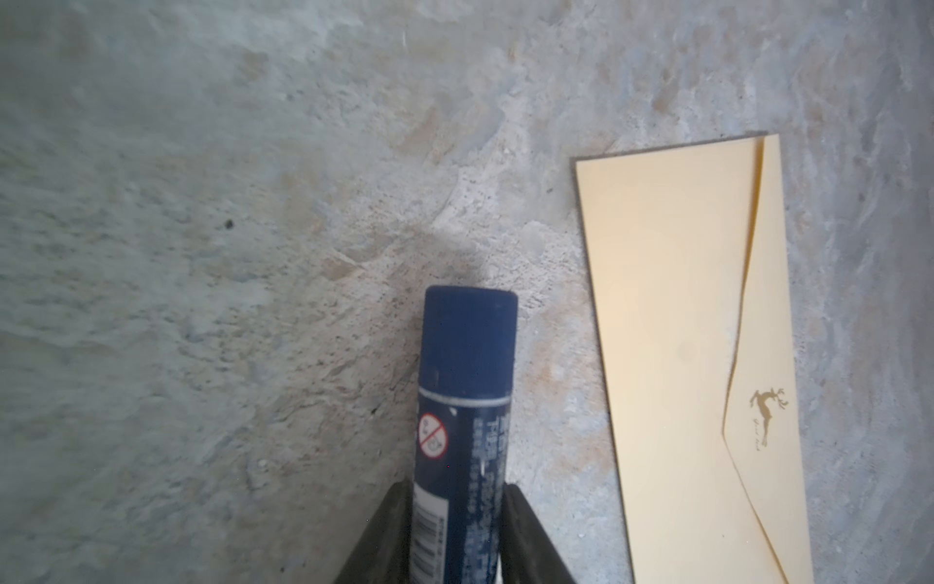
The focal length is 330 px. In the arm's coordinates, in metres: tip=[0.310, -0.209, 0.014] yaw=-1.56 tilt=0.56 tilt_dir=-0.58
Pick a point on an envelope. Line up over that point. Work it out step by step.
Envelope: pixel (682, 209)
Spot straight below the gripper: (448, 499)
Offset right in the picture ≈ 0.100 m
Offset up in the picture ≈ 0.088 m
Picture right, in the arm's axes = (cos(yaw), sin(yaw)) = (cos(-1.56), sin(-1.56)) = (0.011, -1.000)
Picture up, in the arm's axes = (-sin(yaw), cos(yaw)) = (1.000, 0.011)
Move = offset right * picture right + offset up * picture up = 0.100 * (0.011, -1.000) + 0.088 * (1.000, 0.011) = (0.089, -0.099) m
Goal = tip + move = (0.310, -0.209) + (0.089, -0.099) = (0.399, -0.308) m
Distance to move = sqrt(0.089^2 + (-0.099)^2) = 0.133 m
Lined up before the move (within 0.02 m)? 0.133 >= 0.02, so no
